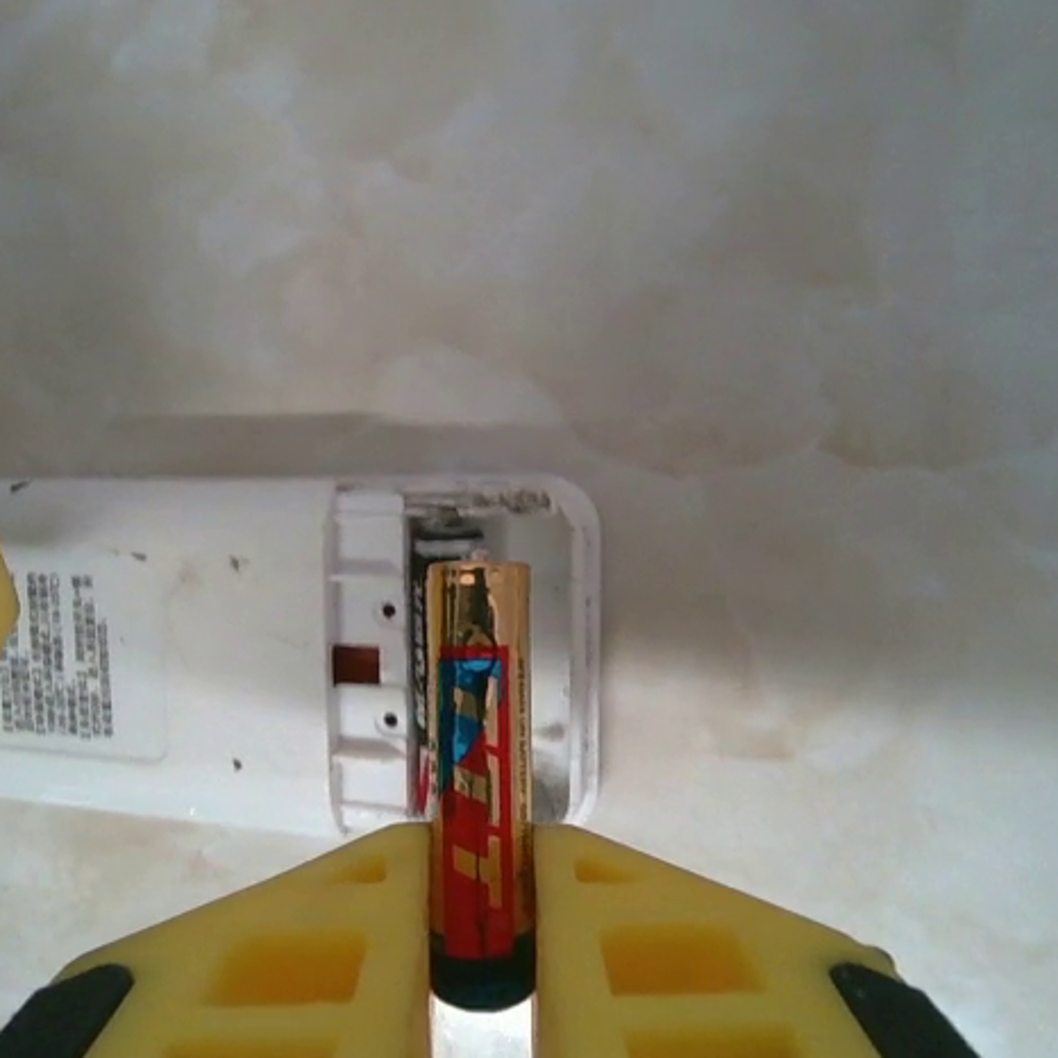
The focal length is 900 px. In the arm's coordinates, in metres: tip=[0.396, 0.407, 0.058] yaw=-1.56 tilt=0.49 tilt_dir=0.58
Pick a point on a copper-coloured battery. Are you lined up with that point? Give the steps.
Copper-coloured battery: pixel (480, 684)
Going straight down, the gripper lands at: (480, 871)
Gap right in the picture ≈ 0.003 m
Gap up in the picture ≈ 0.022 m
Picture right, in the arm's axes = (cos(yaw), sin(yaw)) = (cos(-1.56), sin(-1.56)) = (0.011, -1.000)
Picture up, in the arm's axes = (-sin(yaw), cos(yaw)) = (1.000, 0.011)
Move = gap right · picture right + gap up · picture up = 0.003 · (0.011, -1.000) + 0.022 · (1.000, 0.011) = (0.022, -0.003) m
Target = tip + move = (0.396, 0.407) + (0.022, -0.003) = (0.418, 0.404) m
Distance to move = √(0.022² + (-0.003)²) = 0.022 m
Lined up (within 0.02 m)? 0.022 ≥ 0.02, so no
